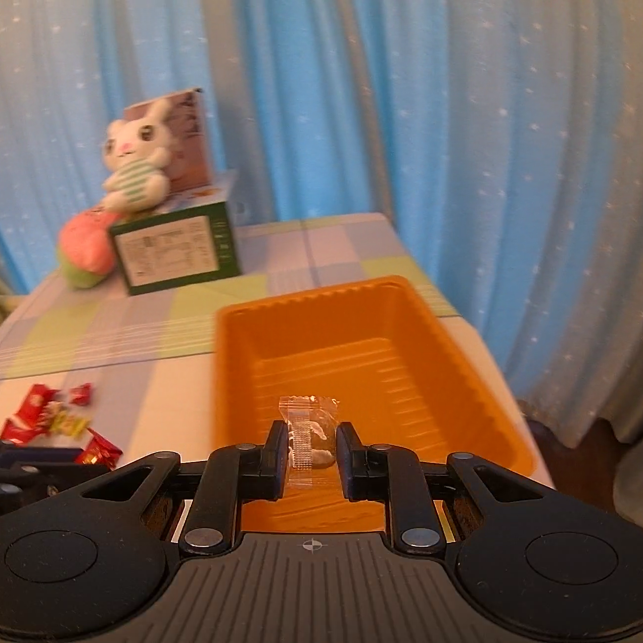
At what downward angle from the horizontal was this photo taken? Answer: 37°
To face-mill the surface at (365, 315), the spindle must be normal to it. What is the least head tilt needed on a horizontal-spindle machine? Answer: 18°
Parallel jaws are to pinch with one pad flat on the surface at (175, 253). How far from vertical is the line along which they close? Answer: 86°
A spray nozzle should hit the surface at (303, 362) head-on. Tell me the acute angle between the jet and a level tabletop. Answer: 87°
